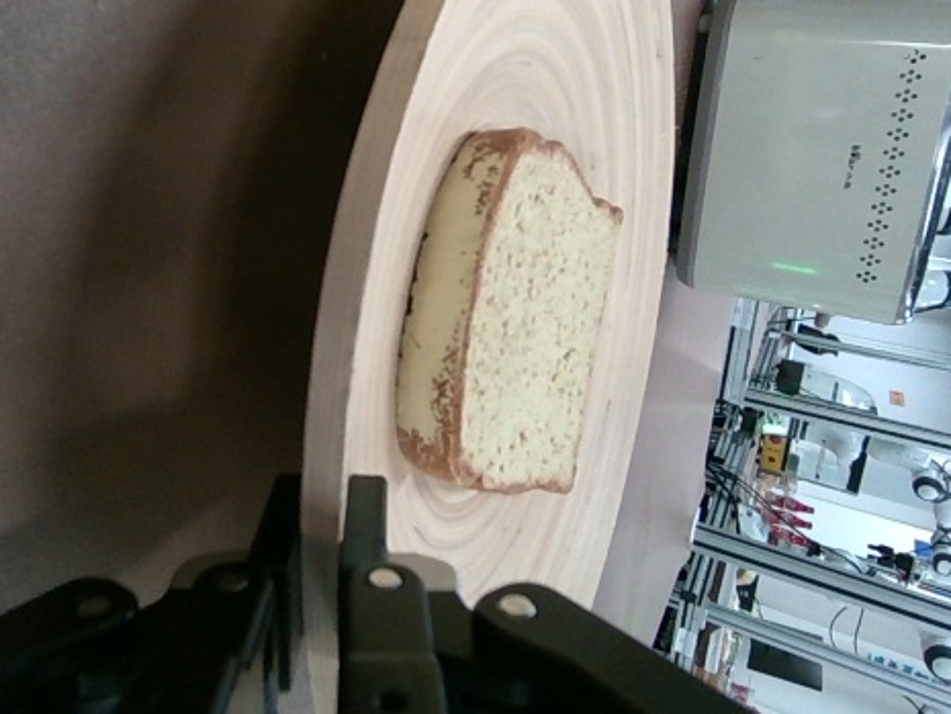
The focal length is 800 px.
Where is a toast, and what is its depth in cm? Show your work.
Pixel: (526, 318)
Endpoints: (471, 490), (538, 134)
Span in pixels = √((538 − 471)² + (490 − 134)²) = 362 px
Real span ≈ 9.9 cm
Depth = focal length × real span ÷ span in pixels = 800 × 9.9 ÷ 362 = 21.9 cm
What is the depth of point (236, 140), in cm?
17.0
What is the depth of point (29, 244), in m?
0.131
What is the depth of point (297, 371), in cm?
20.6
